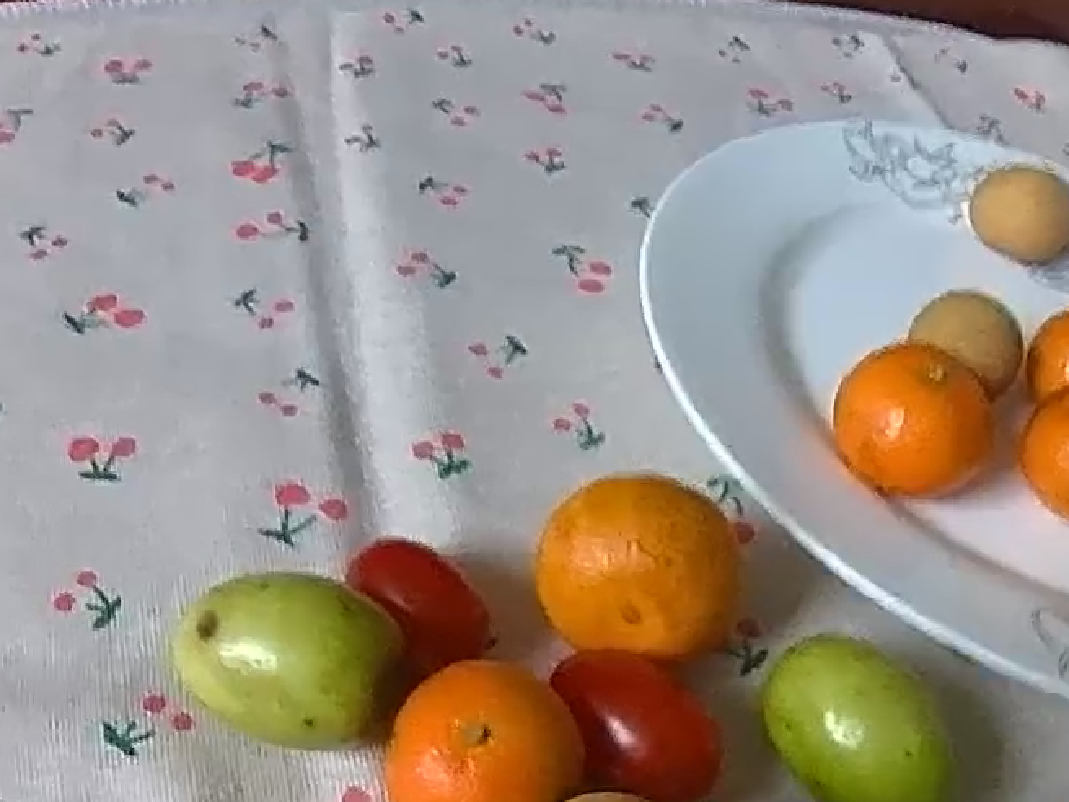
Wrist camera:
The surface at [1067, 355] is 22 mm above the work surface.
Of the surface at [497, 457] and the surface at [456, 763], the surface at [456, 763] is higher.
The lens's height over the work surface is 171 mm.
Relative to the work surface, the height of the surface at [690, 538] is 26 mm.
